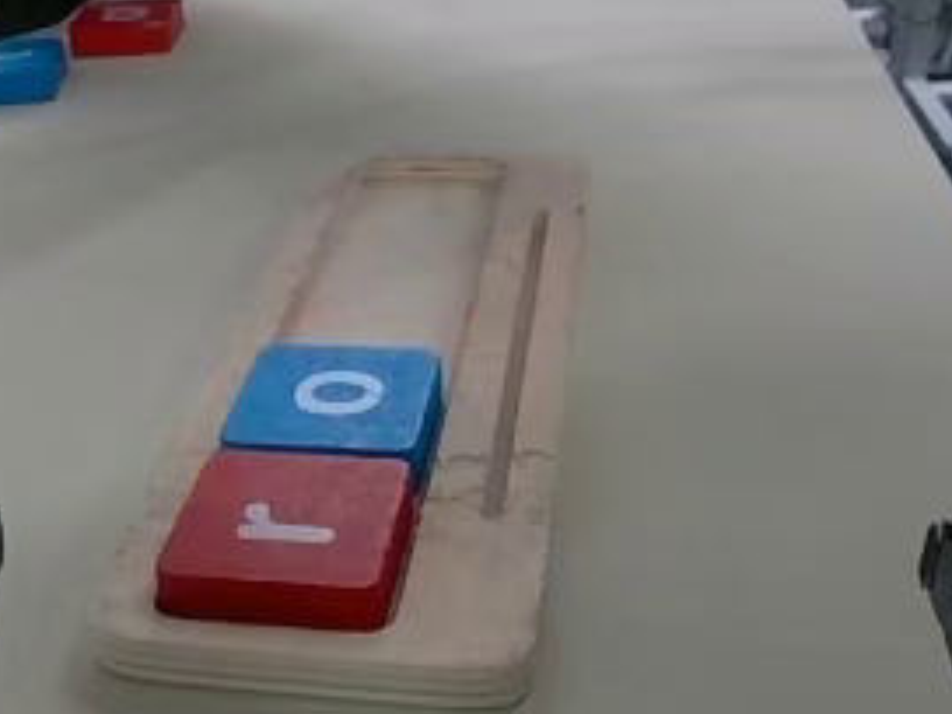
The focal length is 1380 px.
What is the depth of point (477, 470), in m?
0.202
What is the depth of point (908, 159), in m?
0.303
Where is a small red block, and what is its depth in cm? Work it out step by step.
Pixel: (285, 537)
Opposite edges: (171, 531), (409, 547)
Apparent size = √((409 − 171)² + (547 − 531)²) = 239 px
Actual size ≈ 3.2 cm
Distance = focal length × actual size ÷ apparent size = 1380 × 3.2 ÷ 239 = 18.5 cm
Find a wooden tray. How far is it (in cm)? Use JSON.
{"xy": [449, 257], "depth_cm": 26.7}
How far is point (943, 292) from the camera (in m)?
0.254
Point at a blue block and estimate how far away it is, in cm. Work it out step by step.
Pixel: (355, 400)
Opposite edges: (246, 383), (439, 419)
Apparent size = √((439 − 246)² + (419 − 383)²) = 196 px
Actual size ≈ 3.2 cm
Distance = focal length × actual size ÷ apparent size = 1380 × 3.2 ÷ 196 = 22.5 cm
